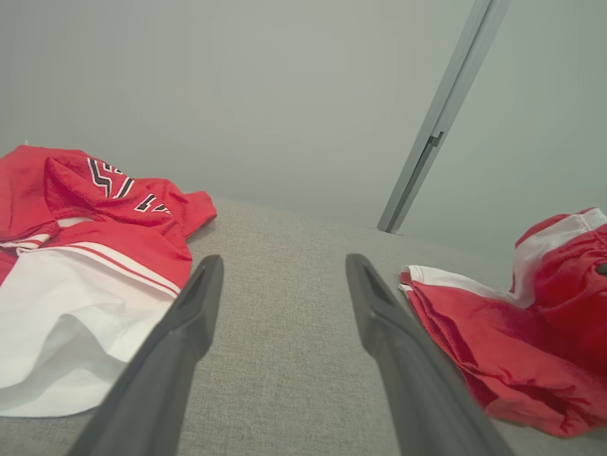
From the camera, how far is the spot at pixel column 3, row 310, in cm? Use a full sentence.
Looking through the camera, the spot at pixel column 3, row 310 is about 17 cm away.

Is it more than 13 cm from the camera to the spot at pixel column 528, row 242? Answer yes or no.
Yes

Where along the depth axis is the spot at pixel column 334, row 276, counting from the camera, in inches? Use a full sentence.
The camera sees the spot at pixel column 334, row 276 at a depth of 13 in.

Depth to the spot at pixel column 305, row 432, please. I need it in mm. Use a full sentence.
Looking through the camera, the spot at pixel column 305, row 432 is about 186 mm away.

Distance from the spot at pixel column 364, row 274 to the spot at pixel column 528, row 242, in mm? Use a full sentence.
The vector from the spot at pixel column 528, row 242 to the spot at pixel column 364, row 274 has a length of 278 mm.

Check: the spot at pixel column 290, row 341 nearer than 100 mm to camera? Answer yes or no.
No

